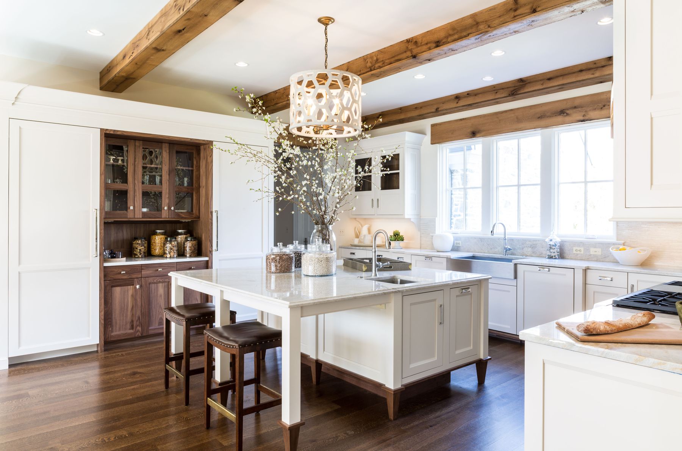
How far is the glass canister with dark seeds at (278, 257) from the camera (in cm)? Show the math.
Opposite edges: (280, 242), (280, 273)
Real size ≈ 23.9 cm
Apparent size = 273 - 242 = 31 px
Focal length ≈ 440 px
Distance from the camera = focal length * real size / apparent size = 440 * 23.9 / 31 = 339.2 cm
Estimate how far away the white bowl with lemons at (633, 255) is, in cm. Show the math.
Opposite edges: (609, 249), (650, 253)
Real size ≈ 37.7 cm
Apparent size = sqrt((650 - 609)^2 + (253 - 249)^2) = 41 px
Distance from the camera = focal length * real size / apparent size = 440 * 37.7 / 41 = 404.6 cm
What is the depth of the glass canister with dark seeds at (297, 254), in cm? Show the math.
Opposite edges: (292, 243), (301, 268)
Real size ≈ 21.4 cm
Apparent size = sqrt((301 - 292)^2 + (268 - 243)^2) = 27 px
Distance from the camera = focal length * real size / apparent size = 440 * 21.4 / 27 = 348.7 cm
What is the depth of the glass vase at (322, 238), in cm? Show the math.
Opposite edges: (307, 243), (336, 243)
Real size ≈ 21.9 cm
Apparent size = 336 - 307 = 29 px
Distance from the camera = focal length * real size / apparent size = 440 * 21.9 / 29 = 332.3 cm
